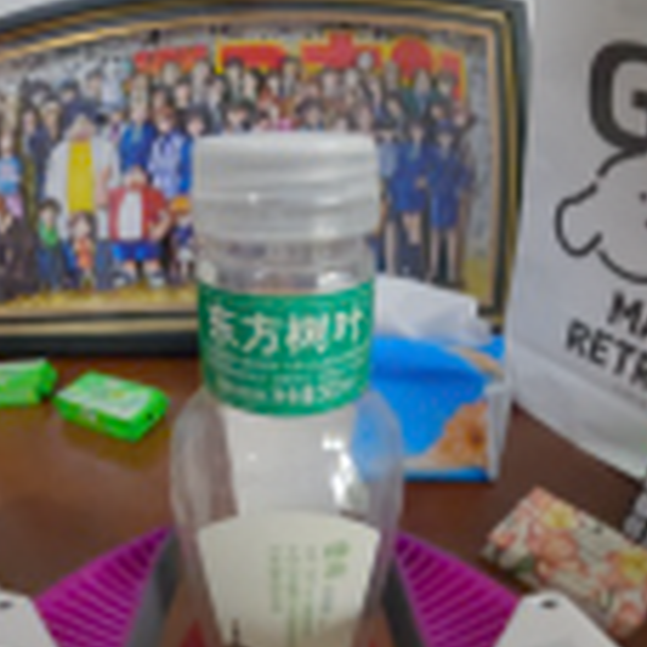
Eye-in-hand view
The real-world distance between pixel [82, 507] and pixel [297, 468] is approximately 8.9 inches.
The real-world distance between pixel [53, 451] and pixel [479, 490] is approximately 11.4 inches.
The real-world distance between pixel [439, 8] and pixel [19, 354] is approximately 20.3 inches.
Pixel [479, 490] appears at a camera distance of 11.4 inches.
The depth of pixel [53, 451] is 12.0 inches.
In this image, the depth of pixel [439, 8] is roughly 14.8 inches.
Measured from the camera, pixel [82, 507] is 10.2 inches away.
